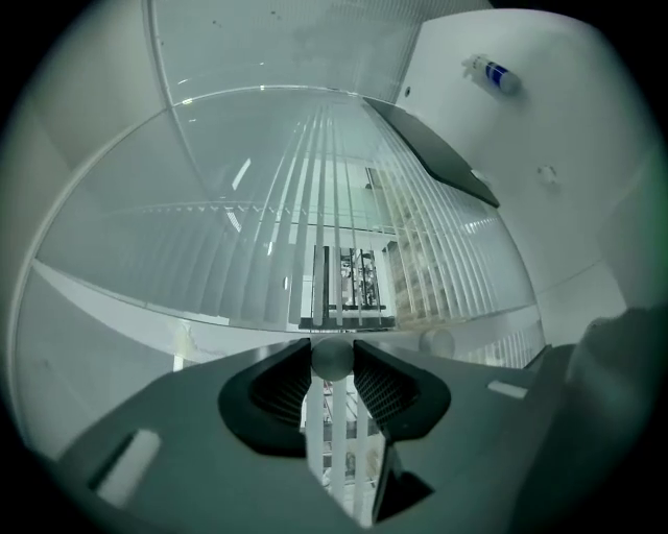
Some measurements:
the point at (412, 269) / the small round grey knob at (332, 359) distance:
5.2 in
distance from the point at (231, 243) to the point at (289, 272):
3.1 in
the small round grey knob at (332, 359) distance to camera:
3.9 in
